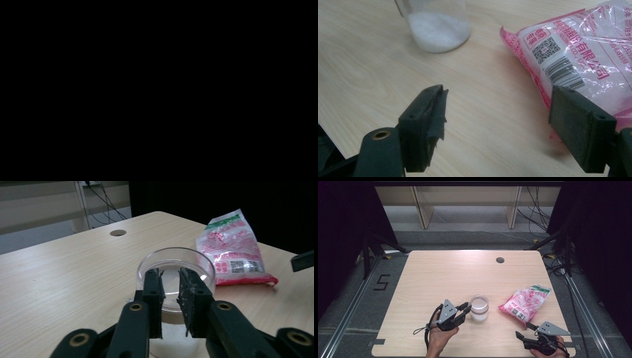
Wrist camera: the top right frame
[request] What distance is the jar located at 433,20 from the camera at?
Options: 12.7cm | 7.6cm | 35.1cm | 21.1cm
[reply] 21.1cm
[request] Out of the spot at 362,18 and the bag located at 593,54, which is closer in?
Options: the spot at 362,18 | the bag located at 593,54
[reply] the bag located at 593,54
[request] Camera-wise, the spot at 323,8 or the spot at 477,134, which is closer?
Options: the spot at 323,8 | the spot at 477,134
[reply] the spot at 477,134
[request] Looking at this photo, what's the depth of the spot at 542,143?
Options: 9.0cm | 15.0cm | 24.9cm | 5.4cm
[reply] 15.0cm
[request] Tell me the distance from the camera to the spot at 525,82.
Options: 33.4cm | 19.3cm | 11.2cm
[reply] 19.3cm
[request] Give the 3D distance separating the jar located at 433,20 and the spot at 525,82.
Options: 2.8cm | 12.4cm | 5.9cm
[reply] 12.4cm
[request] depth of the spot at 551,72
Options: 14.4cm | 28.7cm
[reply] 14.4cm
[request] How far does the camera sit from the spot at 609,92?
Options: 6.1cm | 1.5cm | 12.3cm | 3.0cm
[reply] 12.3cm
